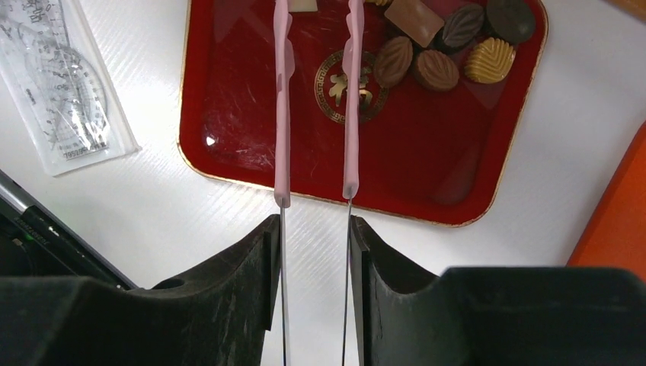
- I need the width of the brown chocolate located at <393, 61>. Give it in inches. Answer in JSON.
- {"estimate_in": 0.9}
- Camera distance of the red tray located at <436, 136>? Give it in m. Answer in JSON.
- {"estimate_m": 0.253}
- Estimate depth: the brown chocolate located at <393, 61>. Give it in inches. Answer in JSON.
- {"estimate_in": 8.9}
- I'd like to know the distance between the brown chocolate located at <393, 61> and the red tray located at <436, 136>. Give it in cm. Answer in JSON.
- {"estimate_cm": 6.6}
